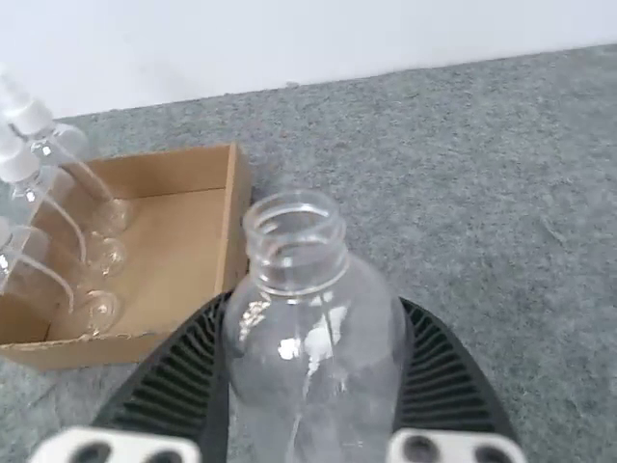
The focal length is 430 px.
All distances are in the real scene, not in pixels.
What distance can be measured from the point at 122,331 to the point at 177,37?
0.884 feet

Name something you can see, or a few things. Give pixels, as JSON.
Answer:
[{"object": "uncapped bottle", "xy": [297, 246]}]

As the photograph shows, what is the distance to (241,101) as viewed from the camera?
49.6 cm

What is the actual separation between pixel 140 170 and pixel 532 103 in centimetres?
38.4

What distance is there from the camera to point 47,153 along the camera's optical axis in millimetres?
297

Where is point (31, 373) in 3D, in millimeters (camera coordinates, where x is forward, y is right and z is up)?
(323, -213, -105)

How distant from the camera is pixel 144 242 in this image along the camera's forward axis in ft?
1.25

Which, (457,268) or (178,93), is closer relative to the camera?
(457,268)

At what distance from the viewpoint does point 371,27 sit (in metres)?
0.41

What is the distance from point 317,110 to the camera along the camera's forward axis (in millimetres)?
471

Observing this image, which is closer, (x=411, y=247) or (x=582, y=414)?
(x=582, y=414)

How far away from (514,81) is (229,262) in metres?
0.36

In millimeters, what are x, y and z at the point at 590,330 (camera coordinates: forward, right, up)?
(291, 182, -65)

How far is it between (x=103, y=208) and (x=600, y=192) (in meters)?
0.42

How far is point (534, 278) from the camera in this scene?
0.32 meters

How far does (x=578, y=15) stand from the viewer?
1.394 ft

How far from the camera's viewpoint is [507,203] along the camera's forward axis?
36.6 centimetres

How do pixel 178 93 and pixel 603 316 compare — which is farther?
pixel 178 93
